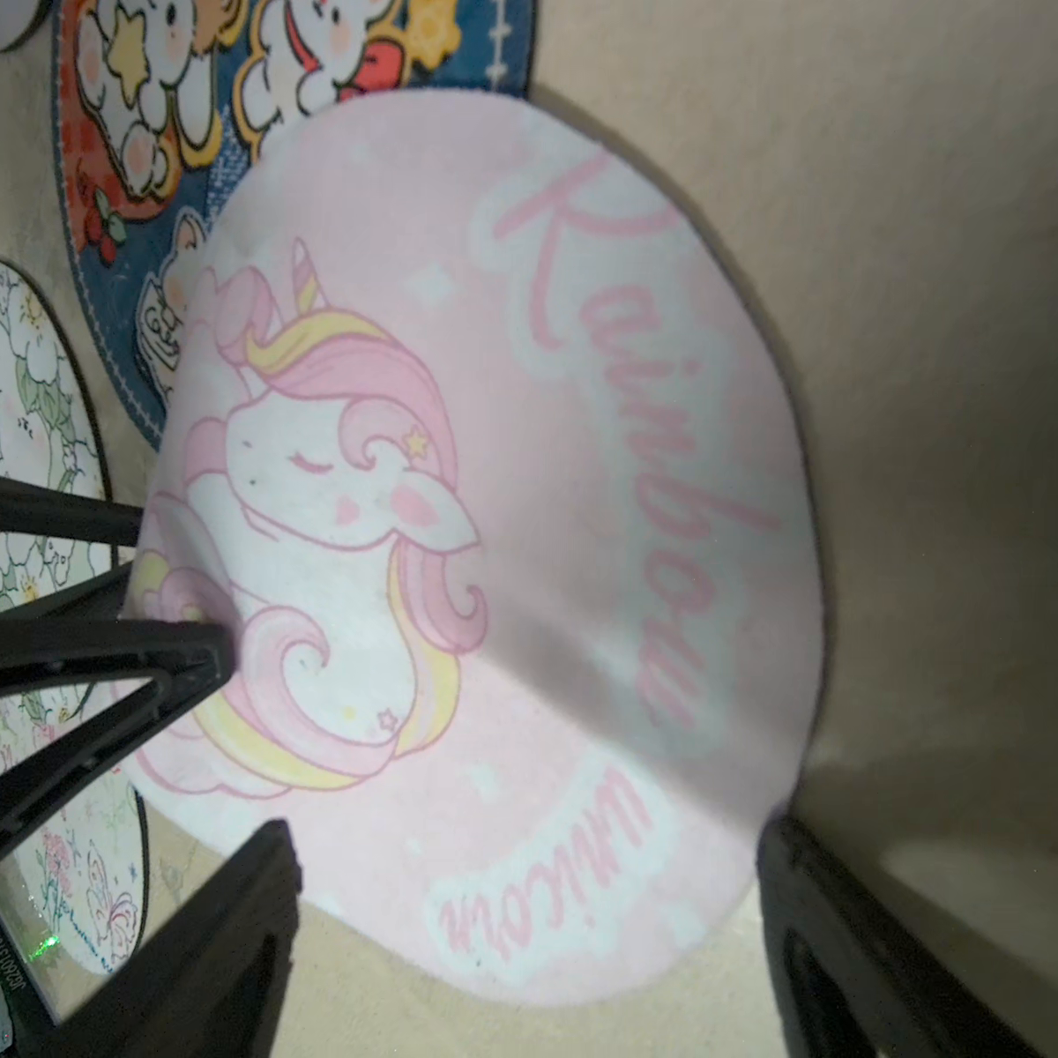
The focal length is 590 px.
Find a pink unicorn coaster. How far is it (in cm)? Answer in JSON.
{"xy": [516, 548], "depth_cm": 11.3}
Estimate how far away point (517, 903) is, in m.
0.129
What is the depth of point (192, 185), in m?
0.157
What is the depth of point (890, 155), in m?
0.079
